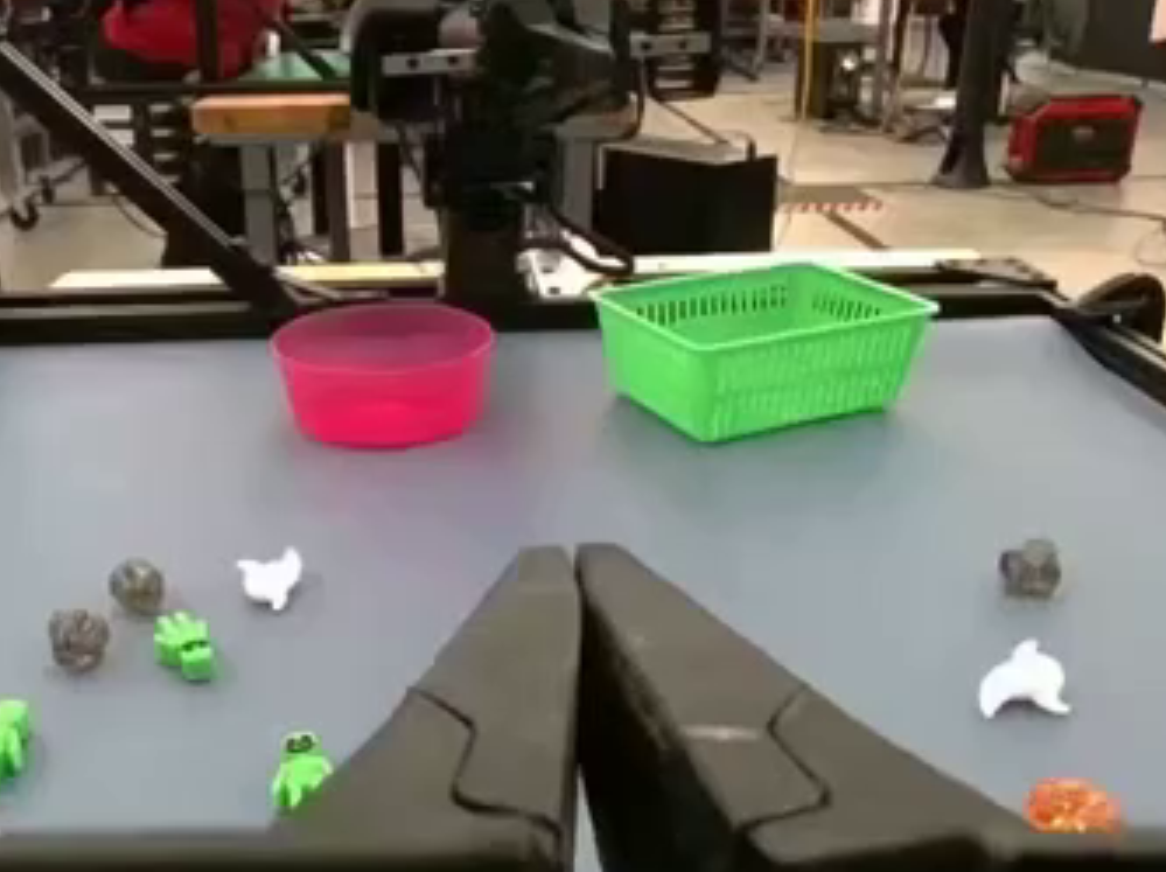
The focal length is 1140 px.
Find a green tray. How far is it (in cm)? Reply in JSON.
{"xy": [754, 351], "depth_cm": 55.2}
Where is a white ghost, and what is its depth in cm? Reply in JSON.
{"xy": [1027, 677], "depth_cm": 36.6}
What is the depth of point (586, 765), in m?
0.09
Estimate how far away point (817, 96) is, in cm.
488.4
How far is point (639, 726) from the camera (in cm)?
7.8
